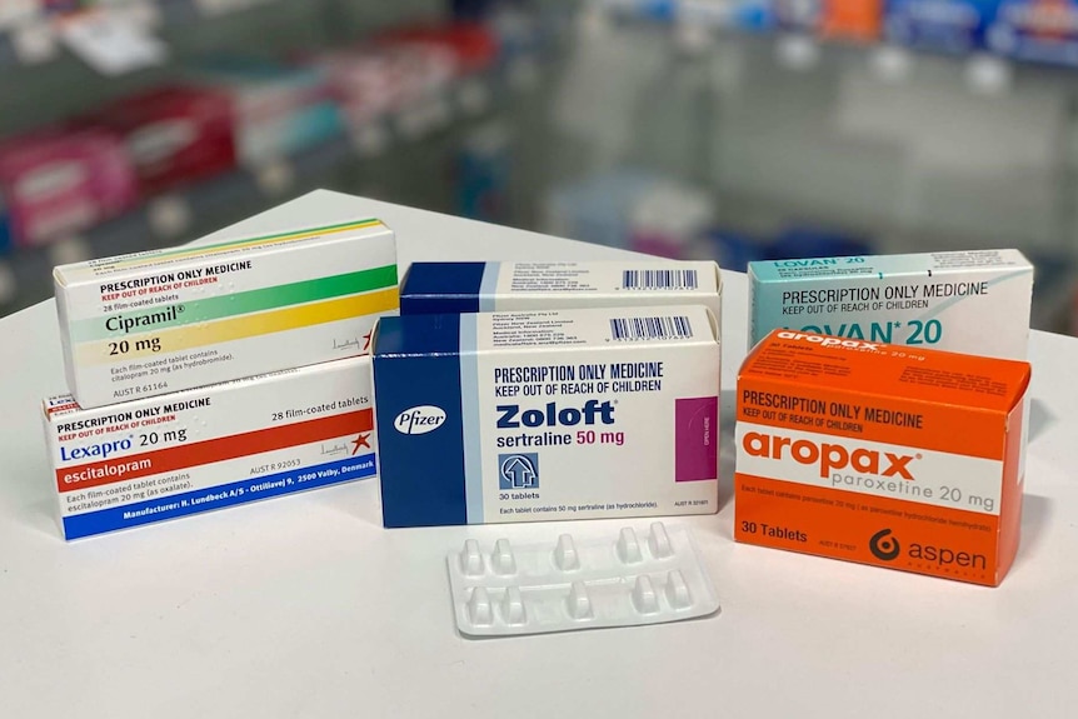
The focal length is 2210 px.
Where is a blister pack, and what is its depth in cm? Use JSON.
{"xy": [580, 582], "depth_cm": 73.8}
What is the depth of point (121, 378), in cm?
76.6
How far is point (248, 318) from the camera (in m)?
0.78
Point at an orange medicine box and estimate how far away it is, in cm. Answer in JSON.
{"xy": [882, 455], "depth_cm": 73.7}
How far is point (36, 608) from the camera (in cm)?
74.0
